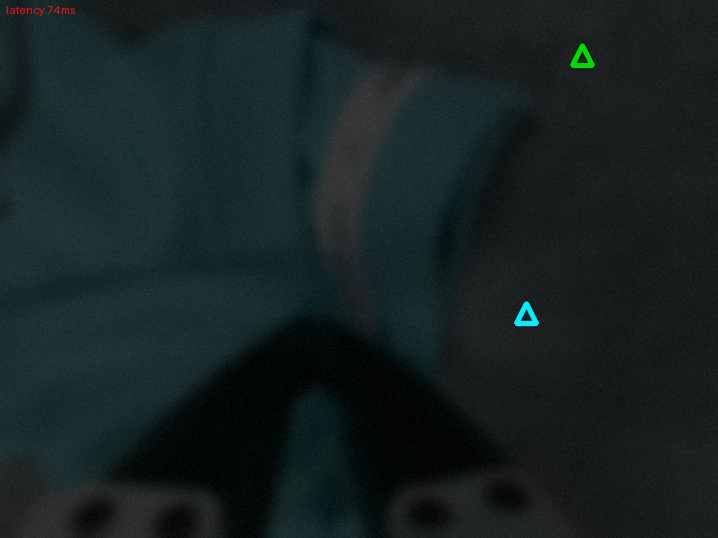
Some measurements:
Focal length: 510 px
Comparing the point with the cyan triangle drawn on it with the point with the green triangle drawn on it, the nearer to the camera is the point with the green triangle drawn on it.
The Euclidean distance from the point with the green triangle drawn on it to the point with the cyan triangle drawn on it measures 7 cm.
